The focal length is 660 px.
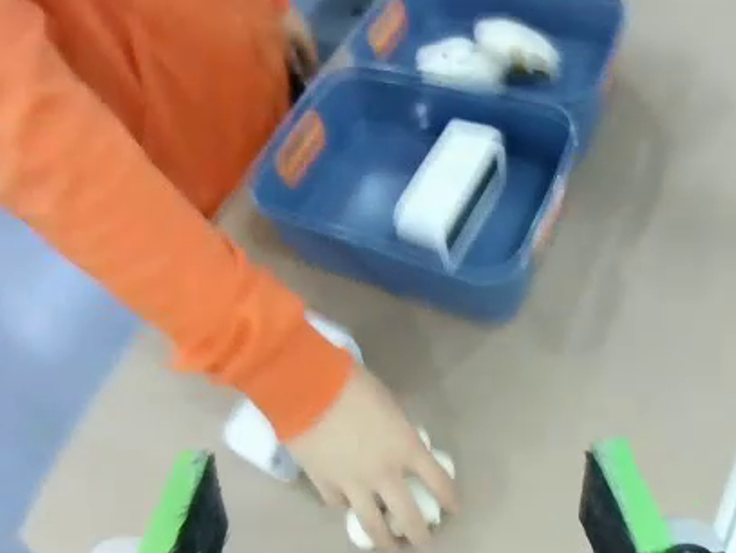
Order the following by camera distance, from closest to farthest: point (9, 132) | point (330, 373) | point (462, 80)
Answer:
point (9, 132) < point (330, 373) < point (462, 80)

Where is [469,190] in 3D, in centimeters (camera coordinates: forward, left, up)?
(58.7, -9.1, 7.8)

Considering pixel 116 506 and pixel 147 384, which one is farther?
pixel 147 384

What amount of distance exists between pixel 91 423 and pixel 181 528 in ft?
1.97

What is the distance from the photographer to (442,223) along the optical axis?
570 millimetres

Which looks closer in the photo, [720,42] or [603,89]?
[603,89]

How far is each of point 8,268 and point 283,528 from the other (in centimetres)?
197.1

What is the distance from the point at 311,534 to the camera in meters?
0.54

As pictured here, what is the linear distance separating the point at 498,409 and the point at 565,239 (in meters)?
0.19

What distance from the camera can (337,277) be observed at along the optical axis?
2.192 ft

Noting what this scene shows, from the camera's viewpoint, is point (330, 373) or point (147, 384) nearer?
point (330, 373)

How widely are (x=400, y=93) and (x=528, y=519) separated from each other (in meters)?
0.44

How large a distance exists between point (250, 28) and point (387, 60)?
0.561 feet

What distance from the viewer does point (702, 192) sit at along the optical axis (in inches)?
24.38

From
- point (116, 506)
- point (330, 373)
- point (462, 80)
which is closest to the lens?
point (330, 373)

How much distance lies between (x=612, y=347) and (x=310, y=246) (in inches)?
11.83

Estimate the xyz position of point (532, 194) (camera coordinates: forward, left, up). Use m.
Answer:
(0.654, -0.168, 0.085)

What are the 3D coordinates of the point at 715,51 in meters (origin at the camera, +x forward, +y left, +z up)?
(0.710, -0.432, 0.286)

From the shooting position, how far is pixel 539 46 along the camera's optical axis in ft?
2.27

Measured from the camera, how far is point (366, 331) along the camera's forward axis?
2.059ft

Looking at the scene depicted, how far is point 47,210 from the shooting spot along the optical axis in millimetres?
419

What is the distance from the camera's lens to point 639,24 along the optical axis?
75.7cm

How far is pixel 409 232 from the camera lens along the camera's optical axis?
1.917 ft
